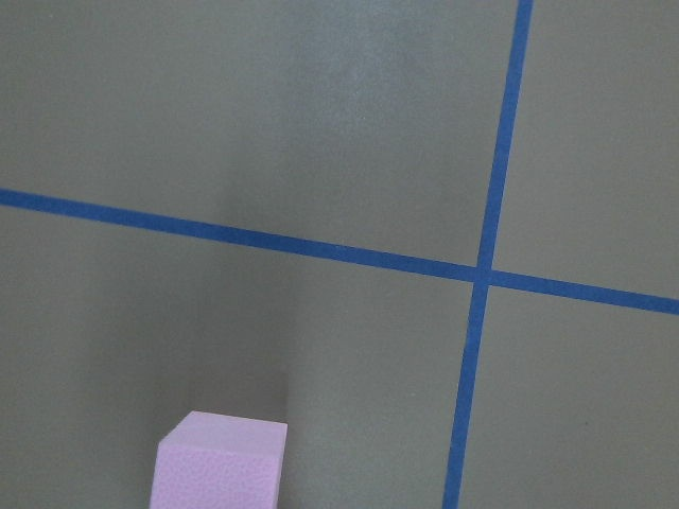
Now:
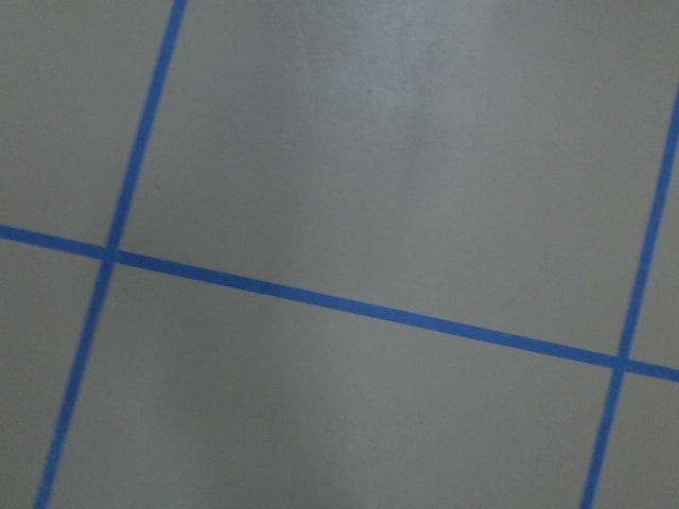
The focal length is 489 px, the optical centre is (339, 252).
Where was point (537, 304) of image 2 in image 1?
[379, 214]
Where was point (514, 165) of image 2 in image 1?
[337, 53]
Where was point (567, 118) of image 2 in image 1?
out of view
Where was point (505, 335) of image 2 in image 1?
[344, 254]
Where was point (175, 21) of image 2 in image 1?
out of view
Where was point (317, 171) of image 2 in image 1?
[101, 76]
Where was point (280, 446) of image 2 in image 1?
[78, 408]
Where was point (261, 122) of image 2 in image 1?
[31, 25]
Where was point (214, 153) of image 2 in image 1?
out of view
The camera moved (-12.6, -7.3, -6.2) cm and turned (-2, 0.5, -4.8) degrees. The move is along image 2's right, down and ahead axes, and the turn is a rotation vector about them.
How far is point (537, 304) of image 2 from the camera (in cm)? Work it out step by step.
Same point in image 1: (379, 214)
Lens distortion: small
With the camera's turn undone = (379, 214) rotated by (2, -0.5, 4.8) degrees = (379, 200)
Parallax in x = 379 - 537 = -158 px
Pixels from centre = 379 - 339 = 40 px
Depth = (focal length * move right - pixels from centre * move ahead) / parallax = (489 * (-12.6) - 40 * (-6.2)) / (-158) = (-6161.4 - (-248)) / (-158) = -5913.4 / (-158) = 37.4 cm
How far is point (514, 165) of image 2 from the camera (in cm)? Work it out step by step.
Same point in image 1: (337, 53)
Lens distortion: small
With the camera's turn undone = (337, 53) rotated by (2, -0.5, 4.8) degrees = (350, 33)
Parallax in x = 350 - 514 = -164 px
Pixels from centre = 350 - 339 = 11 px
Depth = (focal length * move right - pixels from centre * move ahead) / parallax = (489 * (-12.6) - 11 * (-6.2)) / (-164) = (-6161.4 - (-68.2)) / (-164) = -6093.2 / (-164) = 37.2 cm
